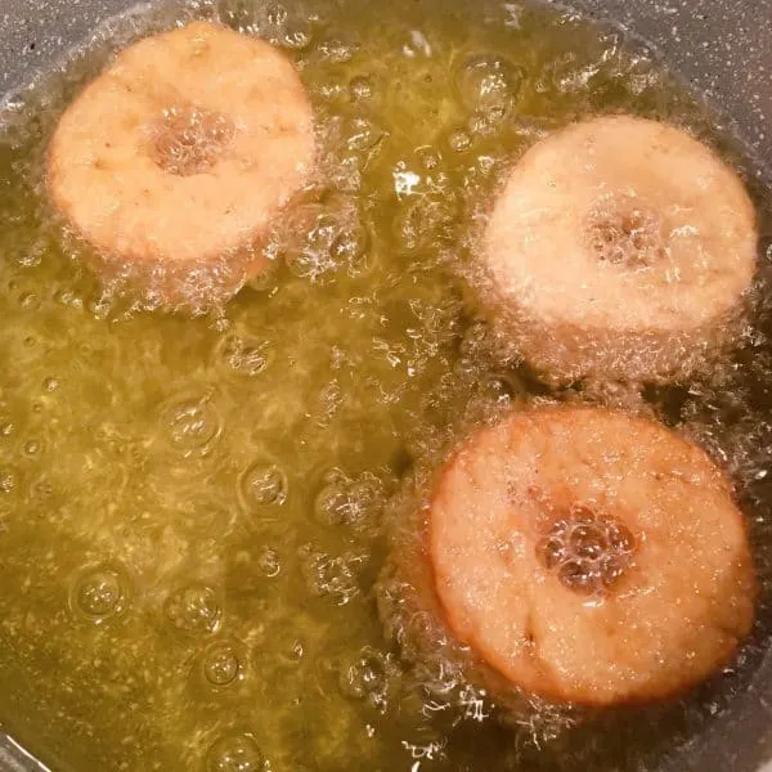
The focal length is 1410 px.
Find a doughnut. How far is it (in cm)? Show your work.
Position in the image: (589, 556)
Edges: (435, 484), (746, 633)
Apparent size = sqrt((746 - 435)**2 + (633 - 484)**2) = 345 px
Real size ~ 8.5 cm
Depth = focal length * real size / apparent size = 1410 * 8.5 / 345 = 34.7 cm
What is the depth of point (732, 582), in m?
0.35
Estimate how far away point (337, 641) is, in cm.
36.0
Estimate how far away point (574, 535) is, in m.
0.35
